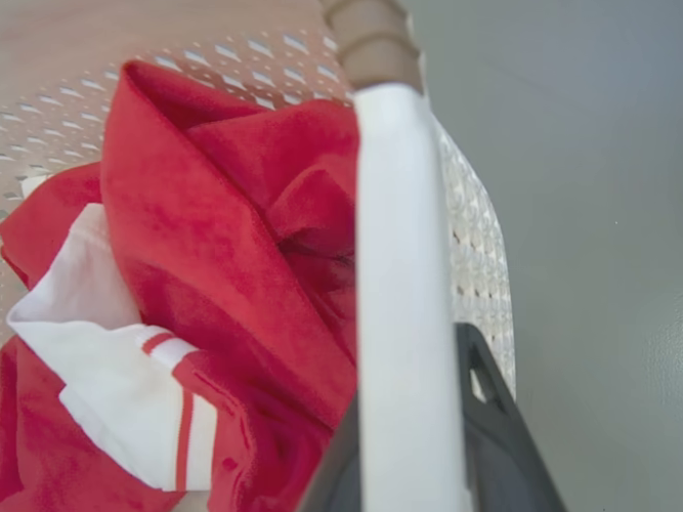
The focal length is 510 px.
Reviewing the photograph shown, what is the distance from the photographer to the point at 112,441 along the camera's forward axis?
0.180 m

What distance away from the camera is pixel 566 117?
19.1cm

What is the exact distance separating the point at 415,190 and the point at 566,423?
0.151m

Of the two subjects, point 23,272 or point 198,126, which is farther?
point 23,272

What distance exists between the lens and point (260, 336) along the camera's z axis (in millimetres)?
151

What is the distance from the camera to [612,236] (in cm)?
17.6

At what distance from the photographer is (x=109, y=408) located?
174 millimetres

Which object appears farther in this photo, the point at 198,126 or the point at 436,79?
the point at 436,79

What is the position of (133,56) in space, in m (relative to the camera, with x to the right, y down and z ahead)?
(-0.060, -0.058, 0.159)

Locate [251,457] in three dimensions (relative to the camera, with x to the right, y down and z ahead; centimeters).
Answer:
(-2.3, 5.2, 13.0)

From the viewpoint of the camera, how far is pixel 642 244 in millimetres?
171

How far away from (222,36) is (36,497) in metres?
0.209

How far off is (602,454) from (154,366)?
0.528 feet

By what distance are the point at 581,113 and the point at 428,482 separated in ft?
0.574

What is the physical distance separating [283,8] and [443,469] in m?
0.115

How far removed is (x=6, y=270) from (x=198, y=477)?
6.40 inches

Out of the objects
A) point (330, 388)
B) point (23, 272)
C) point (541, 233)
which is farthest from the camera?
point (23, 272)

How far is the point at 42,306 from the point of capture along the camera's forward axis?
0.585ft

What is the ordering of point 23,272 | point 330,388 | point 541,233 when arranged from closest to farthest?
point 330,388 → point 541,233 → point 23,272

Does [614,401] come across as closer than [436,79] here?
Yes

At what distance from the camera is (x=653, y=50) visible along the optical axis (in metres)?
0.178

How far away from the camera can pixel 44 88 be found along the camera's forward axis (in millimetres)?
182

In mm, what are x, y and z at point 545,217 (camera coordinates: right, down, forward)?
(80, -15, 191)
